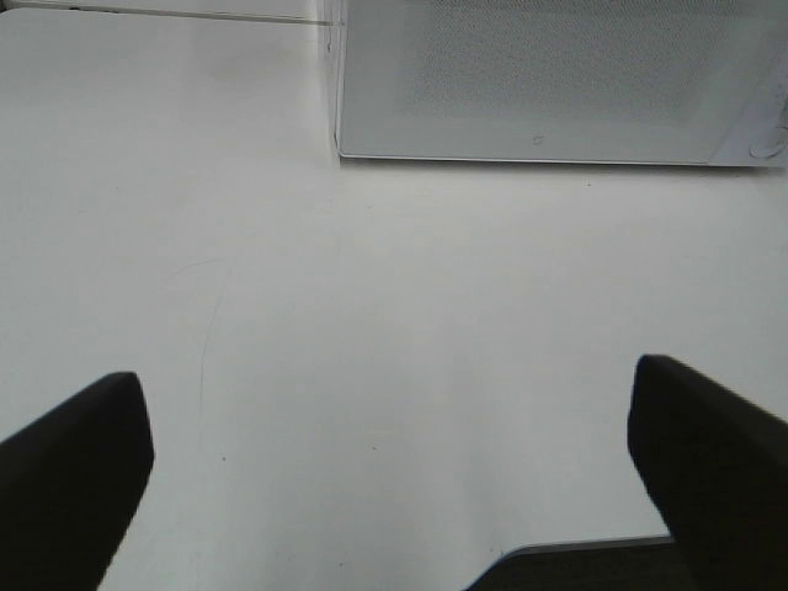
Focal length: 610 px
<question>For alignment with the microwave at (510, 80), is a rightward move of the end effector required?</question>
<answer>yes</answer>
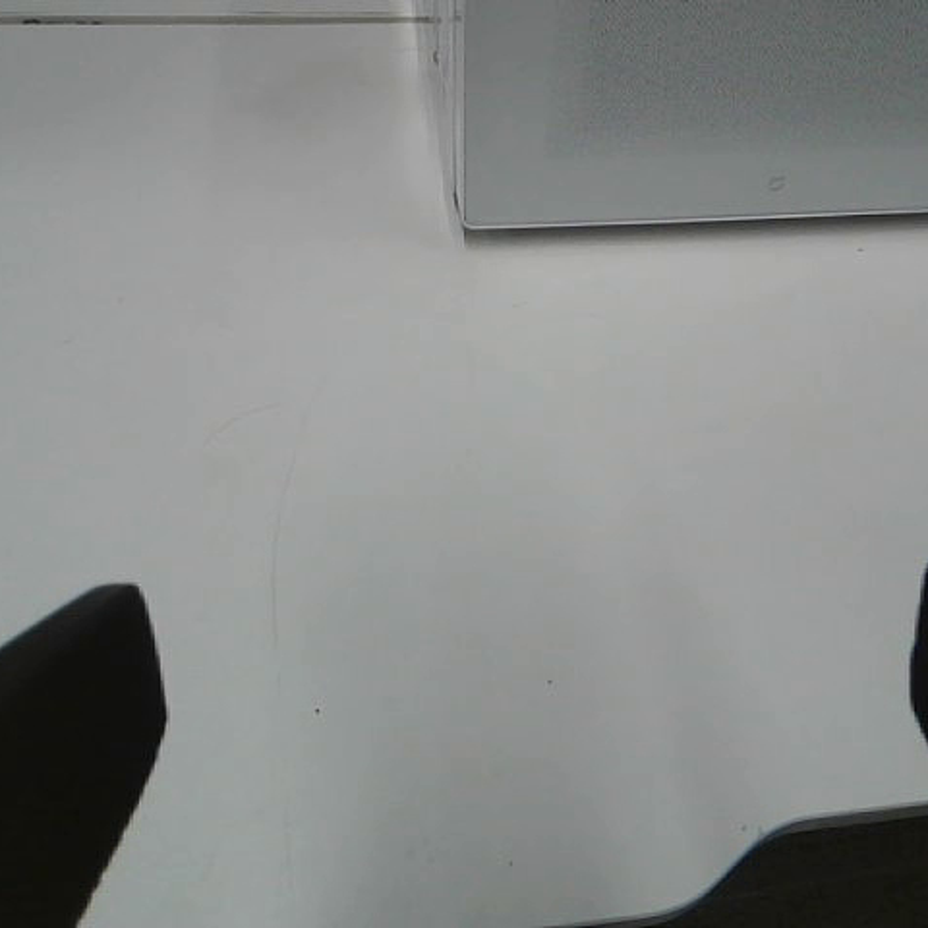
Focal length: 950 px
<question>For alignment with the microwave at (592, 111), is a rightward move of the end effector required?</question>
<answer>yes</answer>
